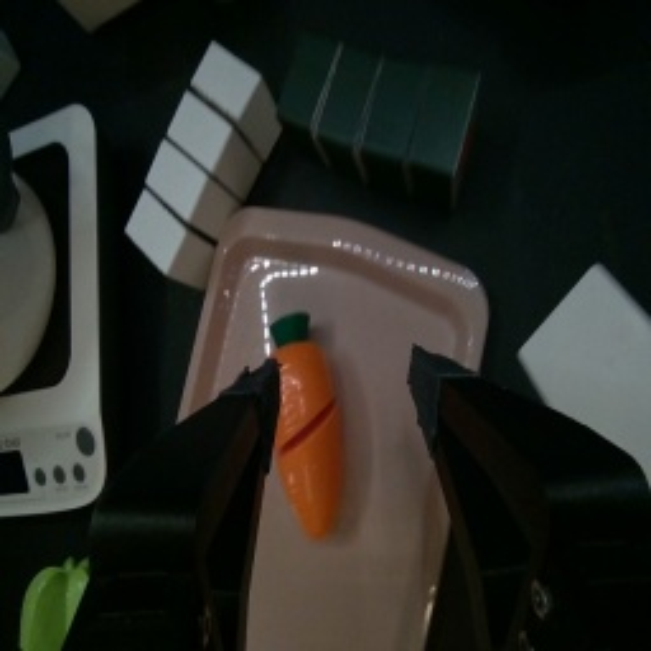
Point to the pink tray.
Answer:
(431,306)

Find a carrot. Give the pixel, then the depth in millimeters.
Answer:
(311, 438), 199 millimeters

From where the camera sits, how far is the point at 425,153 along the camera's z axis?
187 mm

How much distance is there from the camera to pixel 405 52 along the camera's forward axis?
23.4cm

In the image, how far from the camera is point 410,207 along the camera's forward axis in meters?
0.22

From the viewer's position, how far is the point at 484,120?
21.6cm
